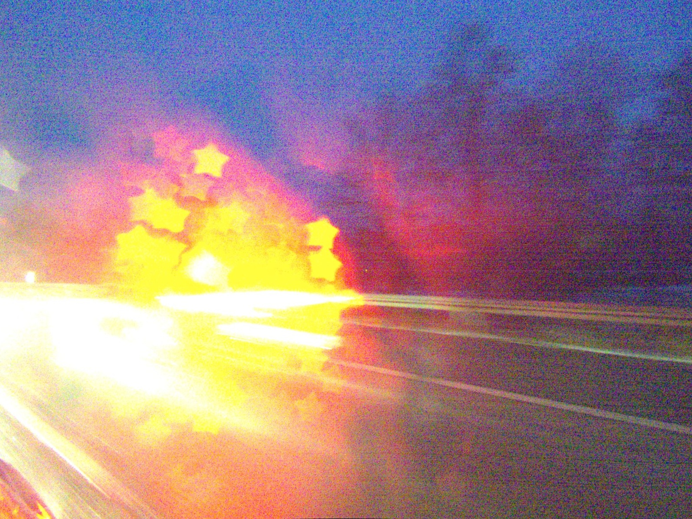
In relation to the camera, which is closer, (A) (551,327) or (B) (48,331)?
(A) (551,327)

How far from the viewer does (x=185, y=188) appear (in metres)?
60.8

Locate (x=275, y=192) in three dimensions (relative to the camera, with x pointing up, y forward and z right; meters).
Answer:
(6.06, 40.17, -6.53)

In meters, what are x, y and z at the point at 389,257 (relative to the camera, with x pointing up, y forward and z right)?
(0.17, 31.80, 3.17)

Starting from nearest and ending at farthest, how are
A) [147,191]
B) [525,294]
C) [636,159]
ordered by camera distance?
[525,294]
[636,159]
[147,191]

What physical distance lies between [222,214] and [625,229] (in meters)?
51.9

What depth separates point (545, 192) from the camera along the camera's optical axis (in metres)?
23.3

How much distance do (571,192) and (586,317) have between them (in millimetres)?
18805

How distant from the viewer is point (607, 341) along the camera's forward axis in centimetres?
784

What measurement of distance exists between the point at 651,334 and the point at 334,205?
2587 cm

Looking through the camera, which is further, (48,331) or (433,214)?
(433,214)

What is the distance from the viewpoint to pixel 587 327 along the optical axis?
9.18 meters

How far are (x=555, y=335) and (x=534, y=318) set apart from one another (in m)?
0.51

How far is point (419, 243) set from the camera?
27608mm

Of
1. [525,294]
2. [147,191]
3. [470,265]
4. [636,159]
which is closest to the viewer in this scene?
[525,294]

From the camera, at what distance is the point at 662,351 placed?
23.0 feet

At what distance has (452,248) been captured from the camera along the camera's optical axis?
25.8 m

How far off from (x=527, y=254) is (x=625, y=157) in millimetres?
14926

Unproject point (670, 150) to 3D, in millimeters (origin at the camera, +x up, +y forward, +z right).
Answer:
(7419, 30045, 22674)

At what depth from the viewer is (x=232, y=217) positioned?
215 feet

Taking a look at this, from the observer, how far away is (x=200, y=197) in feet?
218

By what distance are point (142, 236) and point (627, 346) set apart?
57015mm

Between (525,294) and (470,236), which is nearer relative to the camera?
(525,294)
